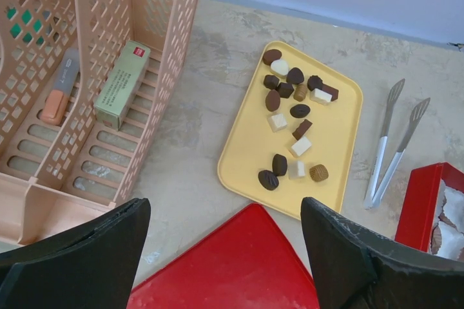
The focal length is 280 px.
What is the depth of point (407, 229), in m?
0.480
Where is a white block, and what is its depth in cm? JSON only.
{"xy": [299, 147], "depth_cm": 46.6}
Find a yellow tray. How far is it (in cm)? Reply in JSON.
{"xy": [252, 145], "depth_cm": 45.8}
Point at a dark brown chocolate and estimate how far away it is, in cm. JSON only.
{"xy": [267, 178], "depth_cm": 43.3}
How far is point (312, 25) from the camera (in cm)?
58.2
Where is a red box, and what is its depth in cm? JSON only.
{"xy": [414, 233], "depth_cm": 46.5}
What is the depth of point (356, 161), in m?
0.517
